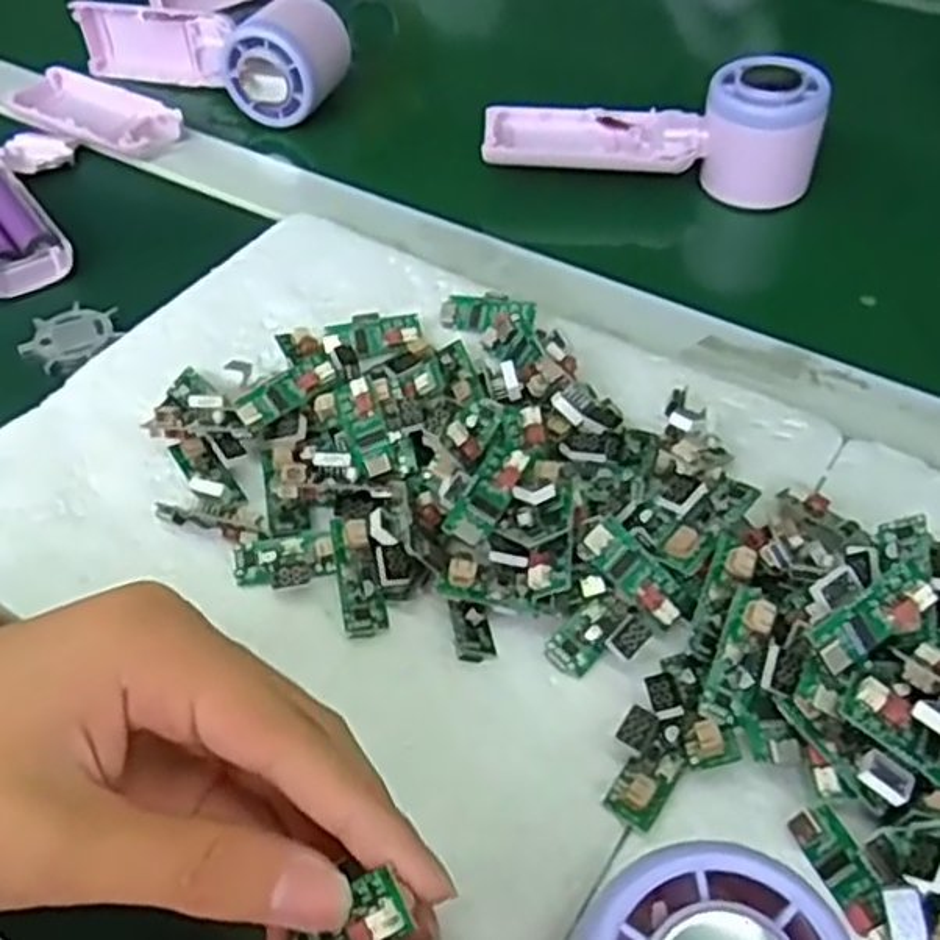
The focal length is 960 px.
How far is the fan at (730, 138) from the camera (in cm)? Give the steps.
Edges: (484, 110), (814, 167)
Physical span ~ 16.9 cm
Span in the image = sqrt((814 - 484)**2 + (167 - 110)**2) = 335 px
Depth = focal length * physical span / span in the image = 960 * 16.9 / 335 = 48.4 cm
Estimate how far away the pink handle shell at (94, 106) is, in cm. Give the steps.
Edges: (21, 88), (179, 140)
Physical span ~ 9.2 cm
Span in the image = sqrt((179 - 21)**2 + (140 - 88)**2) = 166 px
Depth = focal length * physical span / span in the image = 960 * 9.2 / 166 = 53.2 cm
